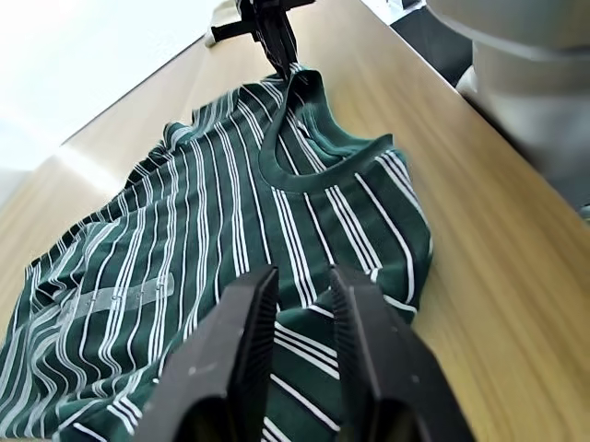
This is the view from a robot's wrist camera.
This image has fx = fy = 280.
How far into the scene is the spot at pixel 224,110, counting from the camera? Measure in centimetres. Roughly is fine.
It's roughly 34cm from the lens.

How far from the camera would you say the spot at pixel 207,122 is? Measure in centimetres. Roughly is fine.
It's about 35cm away.

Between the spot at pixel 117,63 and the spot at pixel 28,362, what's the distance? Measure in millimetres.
approx 762mm

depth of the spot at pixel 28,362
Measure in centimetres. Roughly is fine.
24cm or so.

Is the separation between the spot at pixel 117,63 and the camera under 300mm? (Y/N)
N

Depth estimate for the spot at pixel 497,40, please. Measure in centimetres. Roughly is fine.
Somewhere near 11cm.

